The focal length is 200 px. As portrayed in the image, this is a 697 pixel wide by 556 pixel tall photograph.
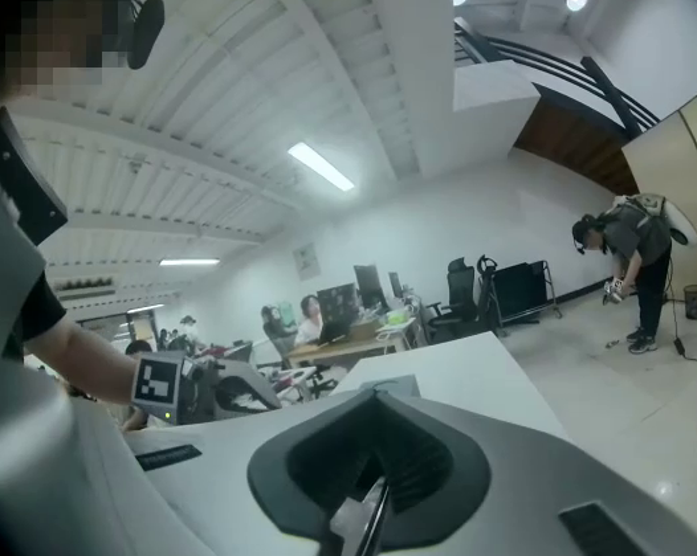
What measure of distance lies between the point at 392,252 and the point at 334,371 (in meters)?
2.39

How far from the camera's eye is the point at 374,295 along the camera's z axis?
206.4 cm

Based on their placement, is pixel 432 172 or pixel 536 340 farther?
pixel 432 172

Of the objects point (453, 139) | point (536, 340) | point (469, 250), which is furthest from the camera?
point (469, 250)

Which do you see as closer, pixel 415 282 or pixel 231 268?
pixel 415 282

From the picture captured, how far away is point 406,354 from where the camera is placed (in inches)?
37.79

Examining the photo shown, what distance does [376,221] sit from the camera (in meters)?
3.90

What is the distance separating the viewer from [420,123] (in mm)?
2174

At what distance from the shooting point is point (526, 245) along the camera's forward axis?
9.340 feet

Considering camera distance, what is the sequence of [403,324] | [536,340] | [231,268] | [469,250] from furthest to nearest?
[231,268], [469,250], [536,340], [403,324]

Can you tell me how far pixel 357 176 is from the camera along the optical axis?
3.74m

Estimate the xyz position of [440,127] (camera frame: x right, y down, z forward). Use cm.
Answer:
(120.3, -210.0, 222.5)

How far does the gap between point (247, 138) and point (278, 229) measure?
8.588 ft

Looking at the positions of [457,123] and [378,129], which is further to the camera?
[378,129]

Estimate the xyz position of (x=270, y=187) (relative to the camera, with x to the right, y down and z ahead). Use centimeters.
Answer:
(-130.4, -150.8, 313.5)

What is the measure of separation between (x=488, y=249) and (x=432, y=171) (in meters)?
1.83

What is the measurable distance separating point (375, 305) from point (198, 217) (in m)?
3.73

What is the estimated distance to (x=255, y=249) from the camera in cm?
491.8

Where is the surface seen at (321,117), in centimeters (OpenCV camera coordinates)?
(-38.5, -202.8, 217.2)

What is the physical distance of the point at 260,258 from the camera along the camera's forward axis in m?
4.86

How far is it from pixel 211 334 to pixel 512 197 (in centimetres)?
861.3

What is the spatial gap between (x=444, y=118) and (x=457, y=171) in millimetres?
1600

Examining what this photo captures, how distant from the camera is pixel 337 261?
4.16 metres
